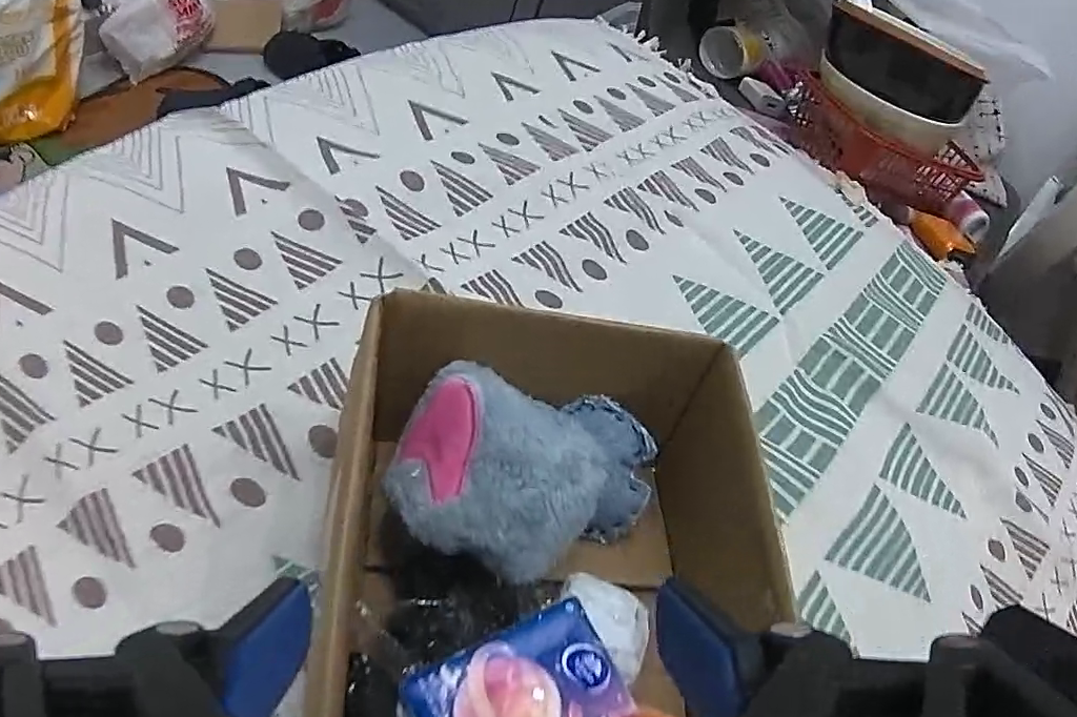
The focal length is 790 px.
Compared to 1.5 in, is the grey-blue plush toy wider? (Y/N)
Y
What distance is the patterned cloth from the camera at, in inches? No need to be exact.
About 13 in
